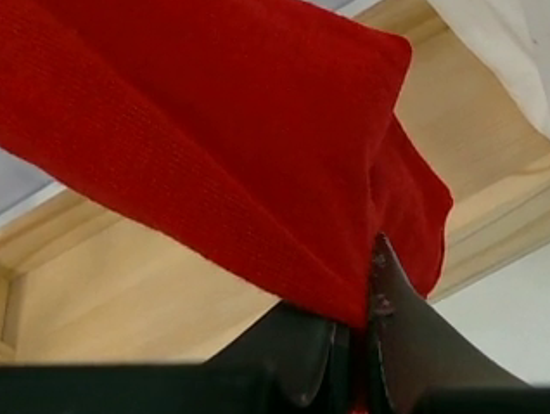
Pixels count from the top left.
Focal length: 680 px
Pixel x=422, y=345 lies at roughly 85 mm from the camera.
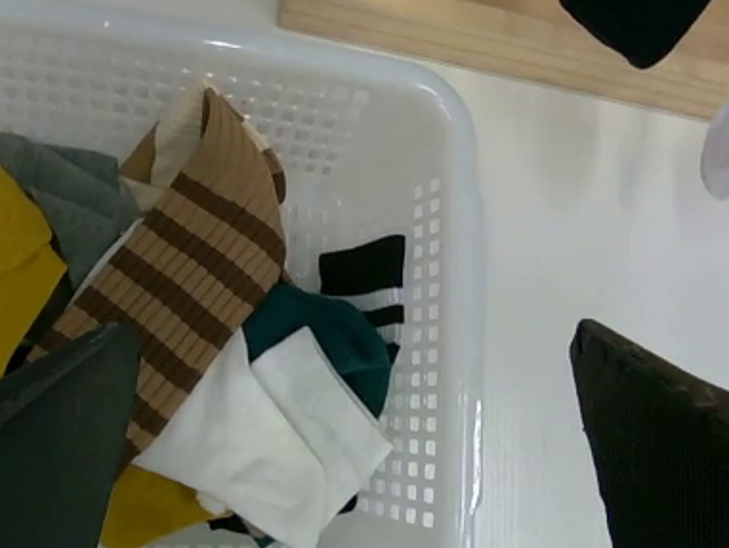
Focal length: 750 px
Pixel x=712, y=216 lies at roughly 516 mm from the camera.
